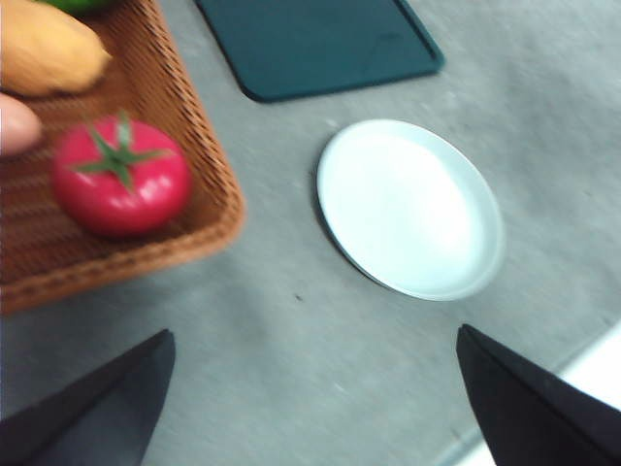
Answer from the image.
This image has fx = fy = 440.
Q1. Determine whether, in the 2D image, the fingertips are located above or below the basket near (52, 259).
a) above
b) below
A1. b)

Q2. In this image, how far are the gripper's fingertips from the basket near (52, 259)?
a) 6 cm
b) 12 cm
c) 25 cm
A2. c)

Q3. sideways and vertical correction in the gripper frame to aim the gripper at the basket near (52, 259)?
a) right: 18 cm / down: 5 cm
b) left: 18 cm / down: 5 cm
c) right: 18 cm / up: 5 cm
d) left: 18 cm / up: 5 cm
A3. b)

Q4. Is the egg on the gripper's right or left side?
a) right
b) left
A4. b)

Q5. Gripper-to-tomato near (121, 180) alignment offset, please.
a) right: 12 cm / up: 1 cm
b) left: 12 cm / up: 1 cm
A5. b)

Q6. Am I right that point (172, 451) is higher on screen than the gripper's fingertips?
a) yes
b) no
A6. b)

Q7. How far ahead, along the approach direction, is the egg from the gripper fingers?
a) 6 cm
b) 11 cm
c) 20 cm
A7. c)

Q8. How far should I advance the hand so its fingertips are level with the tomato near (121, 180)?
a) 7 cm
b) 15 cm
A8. b)

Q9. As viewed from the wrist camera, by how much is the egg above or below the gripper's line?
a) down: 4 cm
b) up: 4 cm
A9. b)

